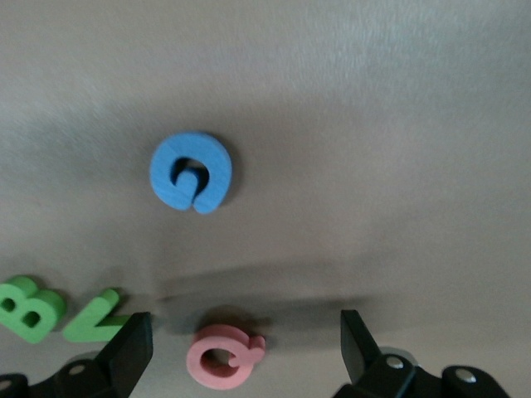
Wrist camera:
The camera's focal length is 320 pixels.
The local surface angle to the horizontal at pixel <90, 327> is 2°.
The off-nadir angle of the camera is 17°.
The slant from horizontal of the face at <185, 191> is 1°.
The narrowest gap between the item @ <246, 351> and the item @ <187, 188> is 5.8 cm.
